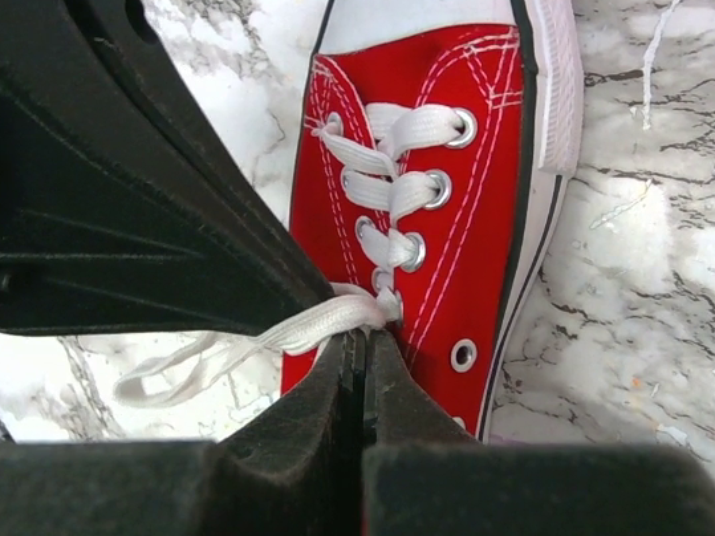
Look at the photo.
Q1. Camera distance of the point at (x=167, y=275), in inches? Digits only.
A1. 5.3

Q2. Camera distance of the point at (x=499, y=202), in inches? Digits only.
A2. 5.4

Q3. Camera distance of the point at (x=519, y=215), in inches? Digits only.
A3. 5.6

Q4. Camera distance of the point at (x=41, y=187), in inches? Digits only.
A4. 4.7

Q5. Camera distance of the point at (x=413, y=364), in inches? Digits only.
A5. 5.5

